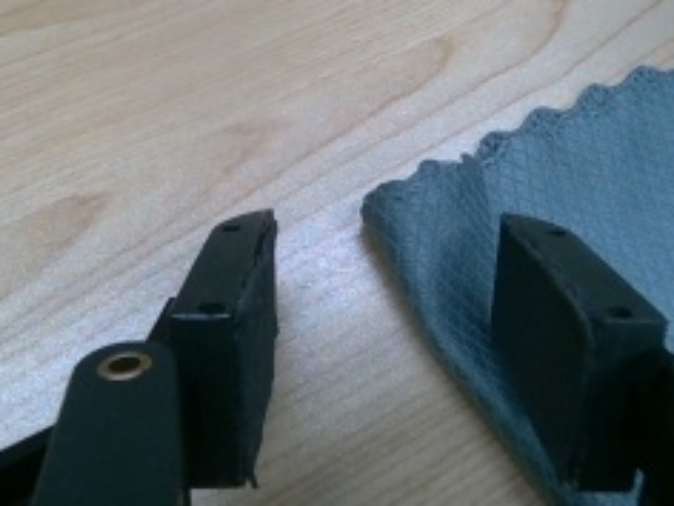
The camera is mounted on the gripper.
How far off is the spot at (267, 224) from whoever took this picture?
3.7 in

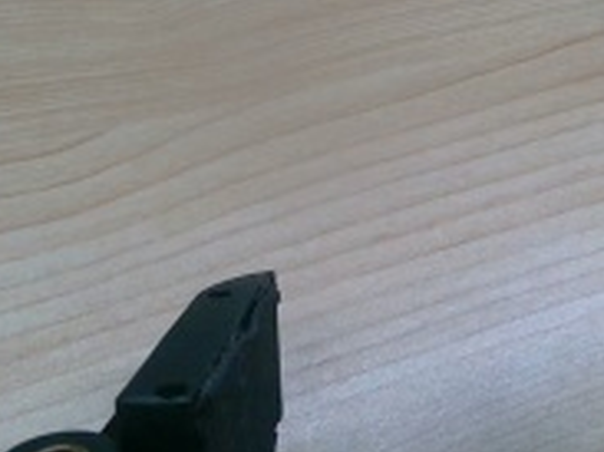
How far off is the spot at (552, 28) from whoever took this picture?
7.4 in

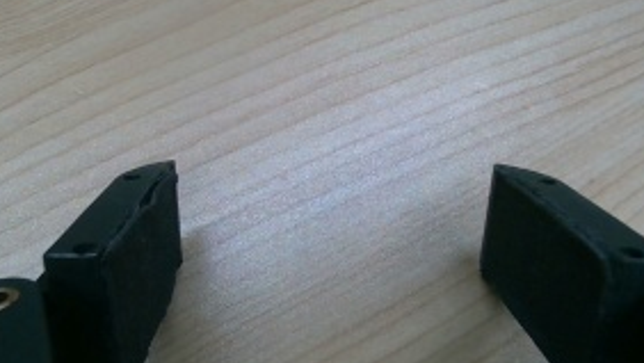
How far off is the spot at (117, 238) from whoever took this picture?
2.6 in

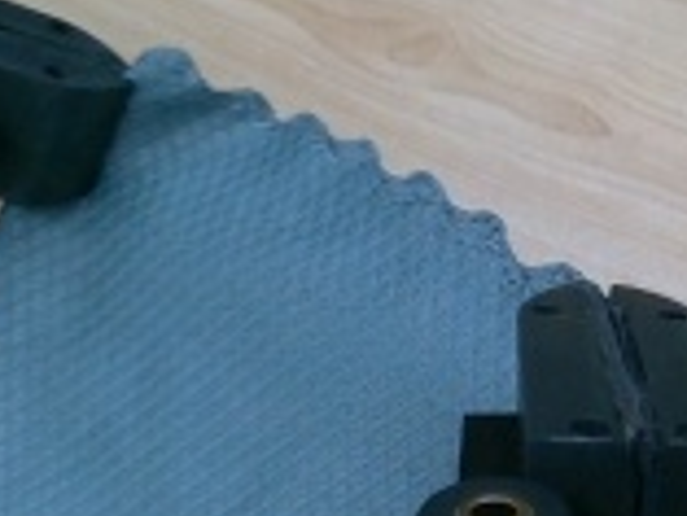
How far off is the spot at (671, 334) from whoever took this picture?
3.6 in

